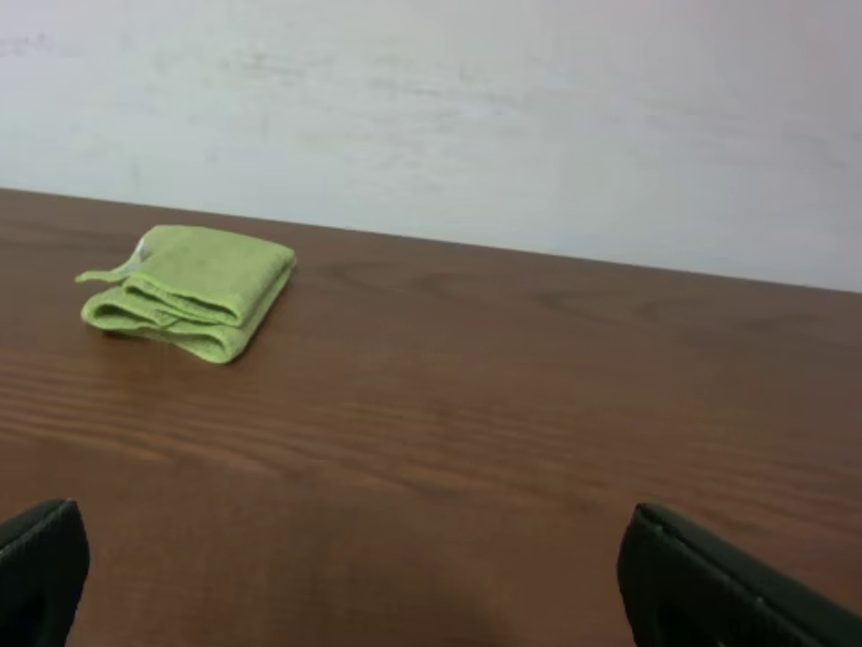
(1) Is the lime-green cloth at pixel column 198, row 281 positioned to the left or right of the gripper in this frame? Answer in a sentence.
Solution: Relative to the end effector, the lime-green cloth falls on the left.
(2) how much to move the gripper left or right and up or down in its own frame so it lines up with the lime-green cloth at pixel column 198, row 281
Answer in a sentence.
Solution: The in-plane displacement from the gripper axis to the lime-green cloth at pixel column 198, row 281 amounts to 10.9 cm left and 8.4 cm down.
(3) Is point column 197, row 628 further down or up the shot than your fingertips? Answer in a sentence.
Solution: In the shot, point column 197, row 628 appears further down.
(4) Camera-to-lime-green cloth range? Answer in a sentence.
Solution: The camera sees the lime-green cloth at a depth of 41.9 cm.
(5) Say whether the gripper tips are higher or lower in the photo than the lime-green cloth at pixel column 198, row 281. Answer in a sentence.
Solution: In the photo, the gripper tips appear lower than the lime-green cloth at pixel column 198, row 281.
